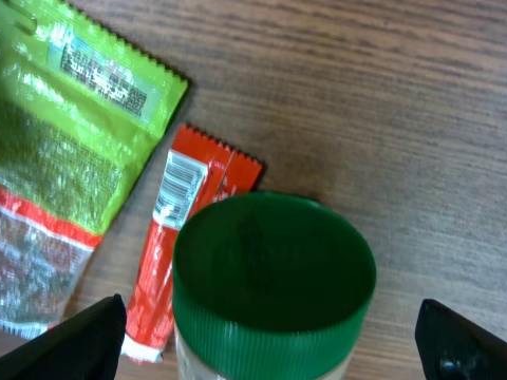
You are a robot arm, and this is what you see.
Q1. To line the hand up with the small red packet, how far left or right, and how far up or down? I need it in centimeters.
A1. Left: 2.3 cm, then up: 2.1 cm

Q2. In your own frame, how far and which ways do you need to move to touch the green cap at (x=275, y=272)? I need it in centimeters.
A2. Right: 0.2 cm, then up: 0.5 cm, then forward: 1.2 cm

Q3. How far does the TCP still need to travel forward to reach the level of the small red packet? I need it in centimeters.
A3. 5.1 cm

